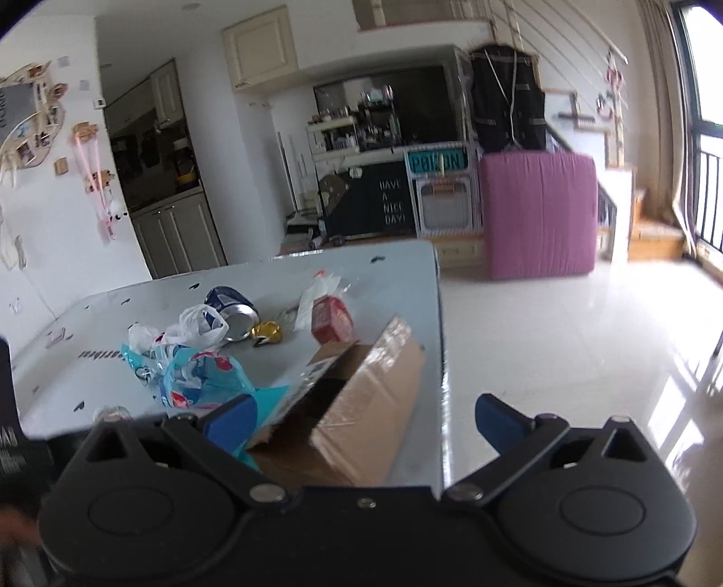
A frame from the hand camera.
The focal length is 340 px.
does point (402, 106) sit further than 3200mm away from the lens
no
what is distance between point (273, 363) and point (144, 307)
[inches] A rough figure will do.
about 19in
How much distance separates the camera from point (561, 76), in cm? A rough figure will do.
about 136cm
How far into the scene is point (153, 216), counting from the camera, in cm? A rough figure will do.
about 227cm
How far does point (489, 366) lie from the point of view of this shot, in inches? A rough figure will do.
about 54in
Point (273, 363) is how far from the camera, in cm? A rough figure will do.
about 38cm
